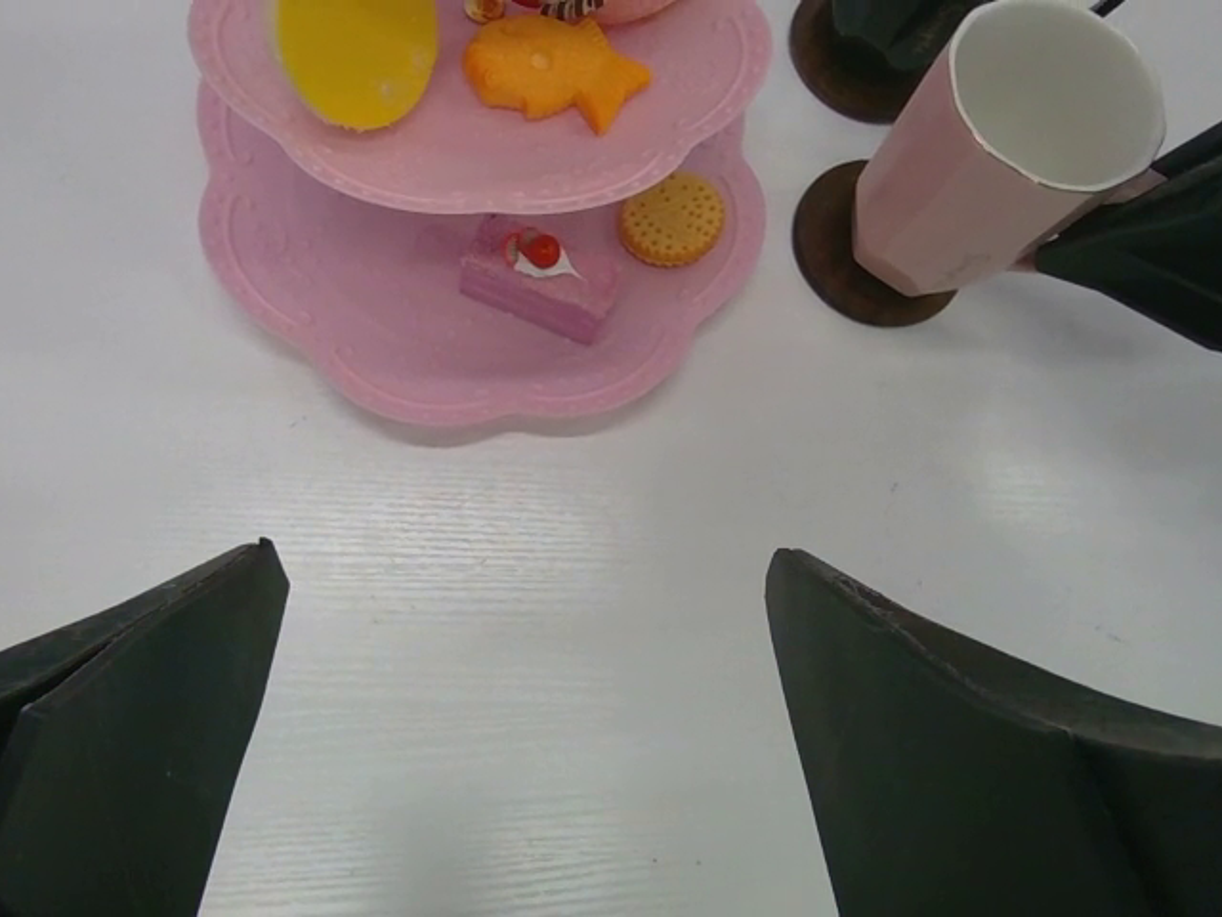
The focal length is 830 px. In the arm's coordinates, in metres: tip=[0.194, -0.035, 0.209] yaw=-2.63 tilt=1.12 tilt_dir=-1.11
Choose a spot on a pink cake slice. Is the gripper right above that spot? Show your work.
Pink cake slice: pixel (535, 270)
Where the gripper would land: (498, 618)
Gap right in the picture ≈ 0.011 m
Gap up in the picture ≈ 0.142 m
Picture right, in the arm's axes = (cos(yaw), sin(yaw)) = (cos(-2.63), sin(-2.63)) = (-0.872, -0.490)
Picture up, in the arm's axes = (-sin(yaw), cos(yaw)) = (0.490, -0.872)
Move = gap right · picture right + gap up · picture up = 0.011 · (-0.872, -0.490) + 0.142 · (0.490, -0.872) = (0.060, -0.129) m
Target = tip + move = (0.194, -0.035) + (0.060, -0.129) = (0.254, -0.164) m
Length of the move = √(0.060² + (-0.129)²) = 0.142 m
Lined up (within 0.02 m)? 0.142 ≥ 0.02, so no
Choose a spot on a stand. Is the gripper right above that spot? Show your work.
Stand: pixel (380, 344)
Where the gripper would land: (498, 618)
Gap right in the picture ≈ -0.055 m
Gap up in the picture ≈ 0.118 m
Picture right, in the arm's axes = (cos(yaw), sin(yaw)) = (cos(-2.63), sin(-2.63)) = (-0.872, -0.490)
Picture up, in the arm's axes = (-sin(yaw), cos(yaw)) = (0.490, -0.872)
Move = gap right · picture right + gap up · picture up = -0.055 · (-0.872, -0.490) + 0.118 · (0.490, -0.872) = (0.106, -0.076) m
Target = tip + move = (0.194, -0.035) + (0.106, -0.076) = (0.300, -0.111) m
Length of the move = √(0.106² + (-0.076)²) = 0.130 m
Lined up (within 0.02 m)? 0.130 ≥ 0.02, so no
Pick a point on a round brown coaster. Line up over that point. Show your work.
Round brown coaster: pixel (858, 258)
Where the gripper would land: (498, 618)
Gap right in the picture ≈ 0.166 m
Gap up in the picture ≈ 0.169 m
Picture right, in the arm's axes = (cos(yaw), sin(yaw)) = (cos(-2.63), sin(-2.63)) = (-0.872, -0.490)
Picture up, in the arm's axes = (-sin(yaw), cos(yaw)) = (0.490, -0.872)
Move = gap right · picture right + gap up · picture up = 0.166 · (-0.872, -0.490) + 0.169 · (0.490, -0.872) = (-0.062, -0.229) m
Target = tip + move = (0.194, -0.035) + (-0.062, -0.229) = (0.132, -0.264) m
Length of the move = √((-0.062)² + (-0.229)²) = 0.237 m
Lined up to begin with (within 0.02 m)? 0.237 ≥ 0.02, so no
